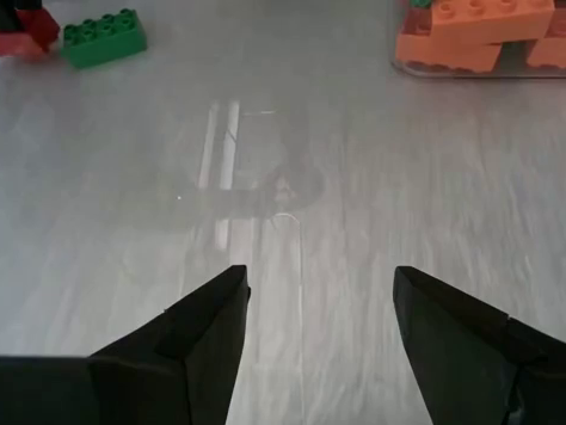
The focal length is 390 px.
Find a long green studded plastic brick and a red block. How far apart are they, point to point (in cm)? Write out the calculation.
Long green studded plastic brick: pixel (105, 39), depth ≈ 31.7 cm
Red block: pixel (25, 43), depth ≈ 31.9 cm
Difference across the image ≈ 6.8 cm
Depth difference = 31.9 − 31.7 = 0.2 cm
Distance = √(difference across the image² + depth difference²) = √(6.8² + 0.2²) = 6.8 cm
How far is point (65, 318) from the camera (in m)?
0.22
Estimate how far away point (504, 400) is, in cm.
5.9
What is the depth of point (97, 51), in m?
0.32
